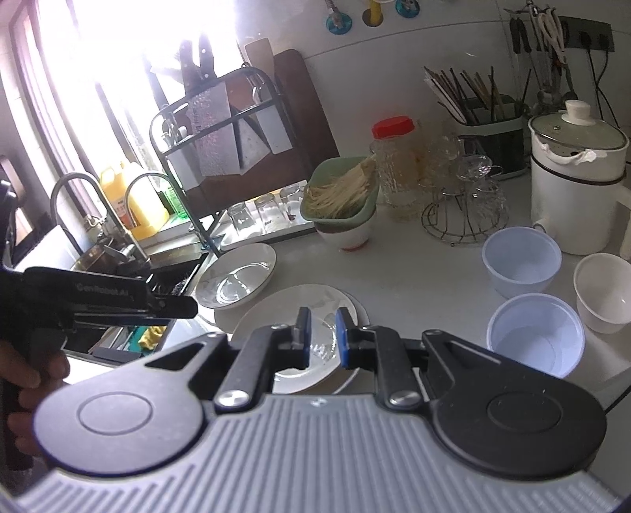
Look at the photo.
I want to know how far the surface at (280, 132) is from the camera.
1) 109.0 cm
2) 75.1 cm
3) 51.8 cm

3

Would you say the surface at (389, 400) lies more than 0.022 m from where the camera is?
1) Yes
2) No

1

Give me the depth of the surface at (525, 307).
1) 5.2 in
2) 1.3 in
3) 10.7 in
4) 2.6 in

3

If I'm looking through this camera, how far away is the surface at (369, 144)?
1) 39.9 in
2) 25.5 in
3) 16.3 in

2

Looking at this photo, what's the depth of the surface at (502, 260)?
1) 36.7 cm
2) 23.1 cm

1

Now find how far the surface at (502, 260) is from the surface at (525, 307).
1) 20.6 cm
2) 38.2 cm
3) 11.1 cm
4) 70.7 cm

3

